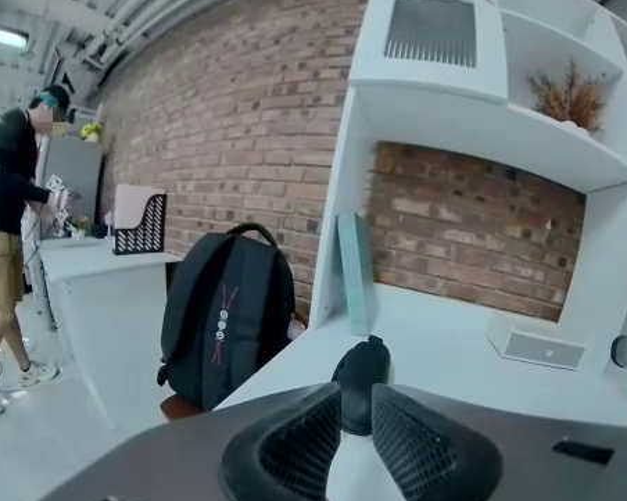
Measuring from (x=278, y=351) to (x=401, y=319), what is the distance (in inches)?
13.36

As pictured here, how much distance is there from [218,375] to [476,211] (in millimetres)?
880

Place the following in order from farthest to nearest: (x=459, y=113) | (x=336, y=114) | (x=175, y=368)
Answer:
(x=336, y=114) → (x=175, y=368) → (x=459, y=113)

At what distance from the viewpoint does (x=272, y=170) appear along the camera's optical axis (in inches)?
31.36

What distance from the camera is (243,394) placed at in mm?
218

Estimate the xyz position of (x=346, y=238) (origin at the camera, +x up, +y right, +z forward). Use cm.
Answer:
(2.5, 6.3, 40.8)

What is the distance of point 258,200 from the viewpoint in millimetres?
823

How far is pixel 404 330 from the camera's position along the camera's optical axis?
451mm

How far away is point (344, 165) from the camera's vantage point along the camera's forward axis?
0.402 m

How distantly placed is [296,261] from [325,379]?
1.740 ft

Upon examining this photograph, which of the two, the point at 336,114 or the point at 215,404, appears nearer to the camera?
the point at 215,404

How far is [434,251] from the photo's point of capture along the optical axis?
0.583 m

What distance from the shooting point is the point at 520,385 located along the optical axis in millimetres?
222

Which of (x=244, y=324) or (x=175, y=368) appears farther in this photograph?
(x=175, y=368)

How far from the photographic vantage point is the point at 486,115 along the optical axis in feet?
1.001

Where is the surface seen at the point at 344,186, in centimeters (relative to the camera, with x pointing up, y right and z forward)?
(13.2, 6.1, 42.7)

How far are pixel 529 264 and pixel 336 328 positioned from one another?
652 mm

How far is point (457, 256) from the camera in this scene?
555 mm

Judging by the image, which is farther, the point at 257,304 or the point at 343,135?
the point at 257,304

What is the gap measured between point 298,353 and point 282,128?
78.8 cm

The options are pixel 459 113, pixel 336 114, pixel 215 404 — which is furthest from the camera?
pixel 336 114

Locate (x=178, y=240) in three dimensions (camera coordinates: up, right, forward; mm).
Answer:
(65, -700, 1038)

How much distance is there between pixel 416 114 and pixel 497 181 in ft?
1.184
